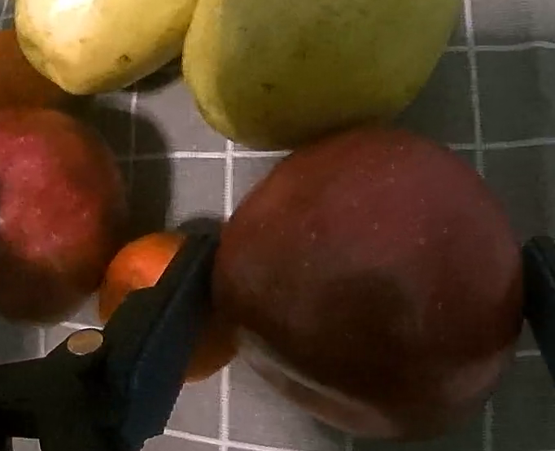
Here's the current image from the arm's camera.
Is the spot at pixel (291, 209) less than 9 in from the camera? True or false? -> true
Give me the range from the camera to the spot at pixel (140, 378). I need it in inches. -> The spot at pixel (140, 378) sits 3.1 in from the camera.
Tell me how far it is between the spot at pixel (465, 365) and the spot at pixel (543, 74). I need it in inches. -> The straight-line distance between the spot at pixel (465, 365) and the spot at pixel (543, 74) is 4.0 in.
